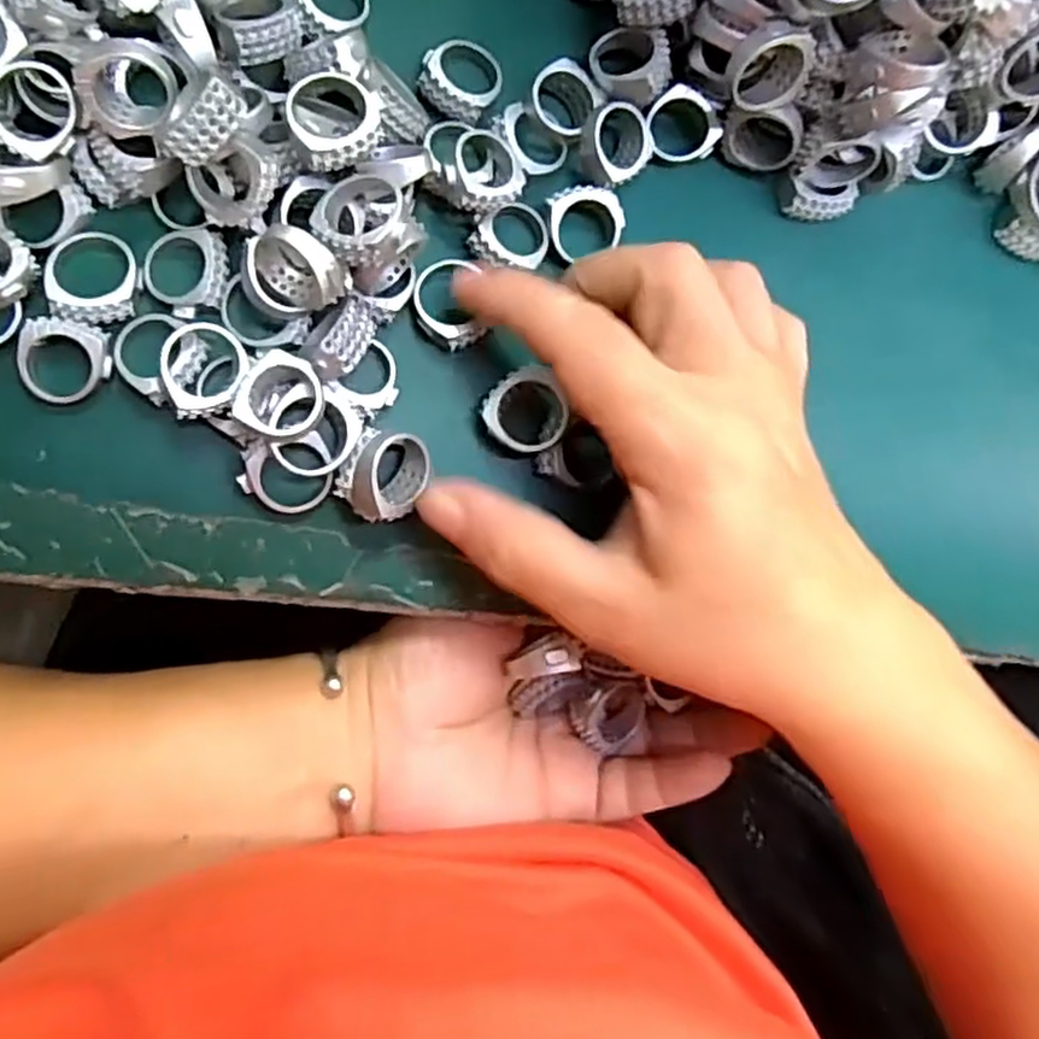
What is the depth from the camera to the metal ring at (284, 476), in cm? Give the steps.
Edges: (242, 457), (332, 489)
True size across the line of sight ≈ 2.6 cm
Apparent size = √((332 − 242)² + (489 − 457)²) = 96 px
Focal length ≈ 840 px
Depth = focal length × true size ÷ apparent size = 840 × 2.6 ÷ 96 = 22.8 cm
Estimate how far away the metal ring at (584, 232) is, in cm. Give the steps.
Edges: (571, 187), (570, 264)
True size across the line of sight ≈ 2.3 cm
Apparent size = √((571 − 570)² + (264 − 187)²) = 77 px
Depth = focal length × true size ÷ apparent size = 840 × 2.3 ÷ 77 = 25.1 cm
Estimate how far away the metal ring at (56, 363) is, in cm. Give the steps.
Edges: (15, 361), (111, 361)
True size across the line of sight ≈ 2.5 cm
Apparent size = 111 − 15 = 96 px
Depth = focal length × true size ÷ apparent size = 840 × 2.5 ÷ 96 = 21.9 cm
